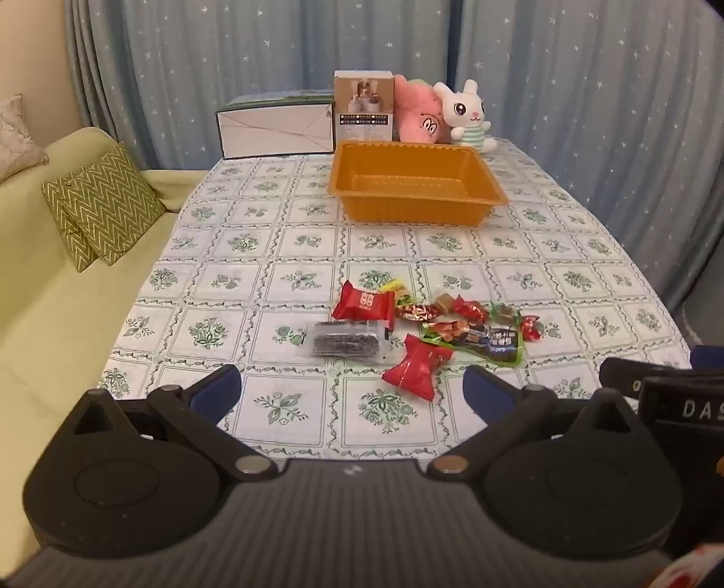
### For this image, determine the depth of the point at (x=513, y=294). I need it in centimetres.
40 cm.

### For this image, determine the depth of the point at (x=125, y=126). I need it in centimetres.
110 cm.

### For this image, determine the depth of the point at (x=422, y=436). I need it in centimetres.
28 cm.

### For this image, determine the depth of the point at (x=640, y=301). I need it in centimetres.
38 cm.

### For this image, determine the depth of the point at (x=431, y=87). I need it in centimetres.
69 cm.

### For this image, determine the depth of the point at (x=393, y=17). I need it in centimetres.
72 cm.

